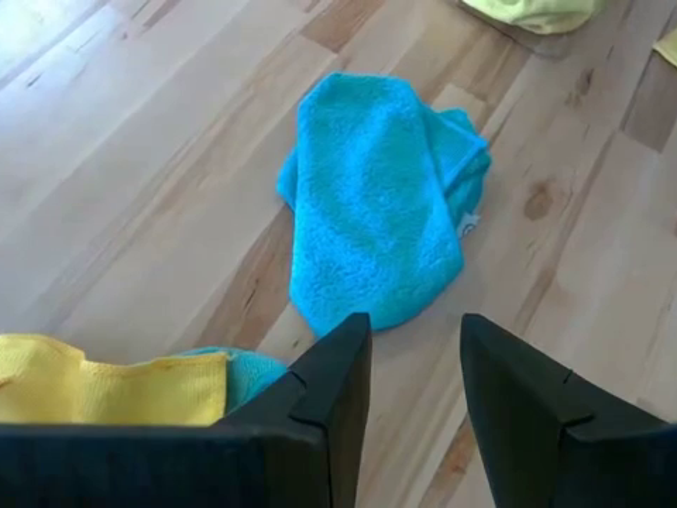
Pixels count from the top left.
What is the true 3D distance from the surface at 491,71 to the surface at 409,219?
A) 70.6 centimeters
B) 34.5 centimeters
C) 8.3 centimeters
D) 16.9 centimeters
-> D
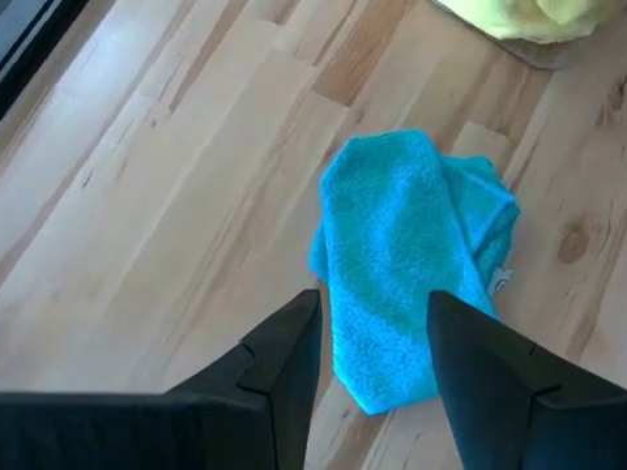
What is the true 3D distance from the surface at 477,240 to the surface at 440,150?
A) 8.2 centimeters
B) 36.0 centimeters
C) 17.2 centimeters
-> A
